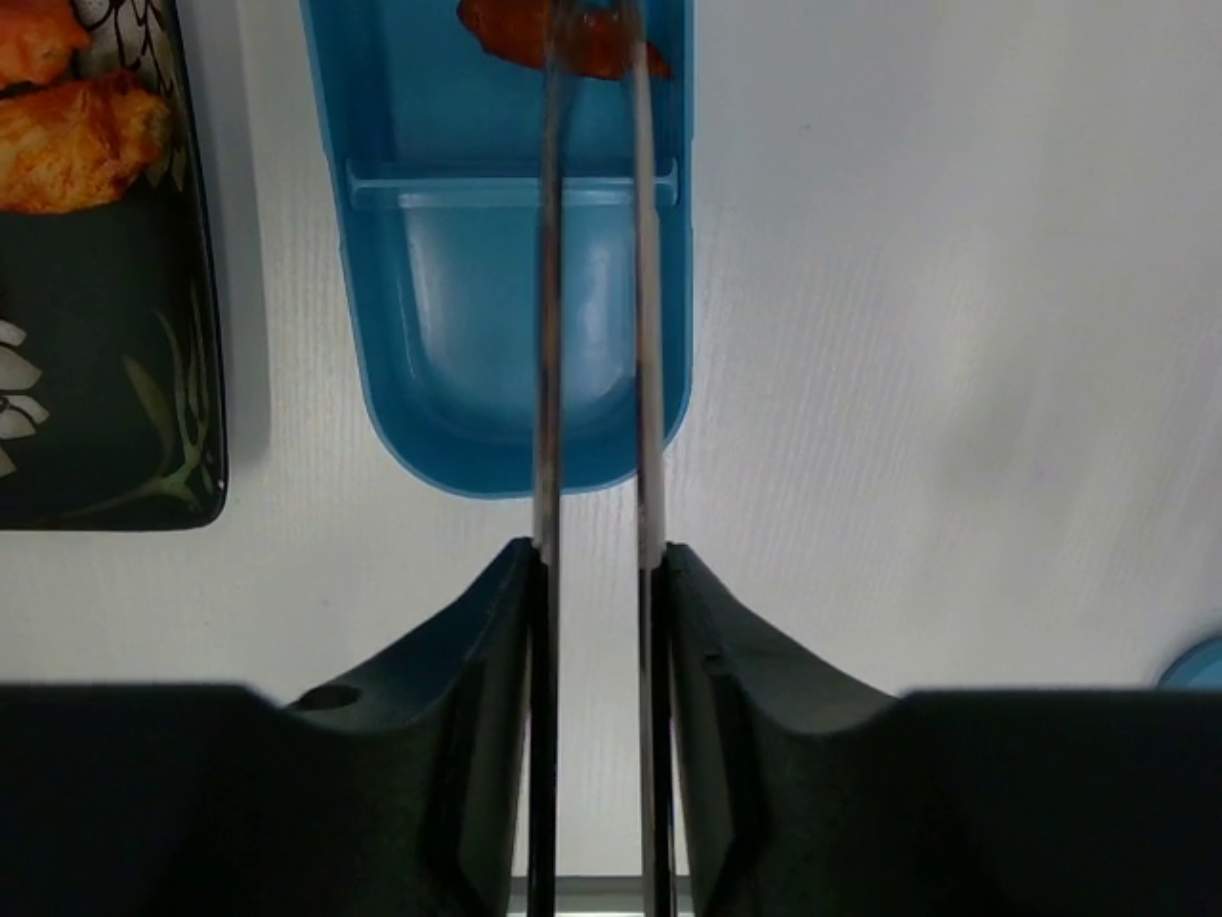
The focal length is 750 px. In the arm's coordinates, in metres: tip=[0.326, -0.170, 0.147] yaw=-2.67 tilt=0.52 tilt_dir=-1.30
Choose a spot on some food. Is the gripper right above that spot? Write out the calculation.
Food: pixel (83, 138)
Where the gripper would land: (566, 393)
Offset right in the image ≈ -0.133 m
Offset up in the image ≈ 0.081 m
Image right, in the arm's axes = (cos(yaw), sin(yaw)) = (cos(-2.67), sin(-2.67)) = (-0.891, -0.454)
Image up, in the arm's axes = (-sin(yaw), cos(yaw)) = (0.454, -0.891)
Move = offset right × image right + offset up × image up = -0.133 × (-0.891, -0.454) + 0.081 × (0.454, -0.891) = (0.155, -0.012) m
Target = tip + move = (0.326, -0.170) + (0.155, -0.012) = (0.481, -0.182) m
Length of the move = √(0.155² + (-0.012)²) = 0.155 m
Lined up (within 0.02 m)? 0.155 ≥ 0.02, so no
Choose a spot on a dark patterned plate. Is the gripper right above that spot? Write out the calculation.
Dark patterned plate: pixel (111, 409)
Where the gripper would land: (566, 393)
Offset right in the image ≈ -0.156 m
Offset up in the image ≈ -0.004 m
Image right, in the arm's axes = (cos(yaw), sin(yaw)) = (cos(-2.67), sin(-2.67)) = (-0.891, -0.454)
Image up, in the arm's axes = (-sin(yaw), cos(yaw)) = (0.454, -0.891)
Move = offset right × image right + offset up × image up = -0.156 × (-0.891, -0.454) + (-0.004) × (0.454, -0.891) = (0.137, 0.074) m
Target = tip + move = (0.326, -0.170) + (0.137, 0.074) = (0.463, -0.096) m
Length of the move = √(0.137² + 0.074²) = 0.156 m
Lined up (within 0.02 m)? 0.156 ≥ 0.02, so no
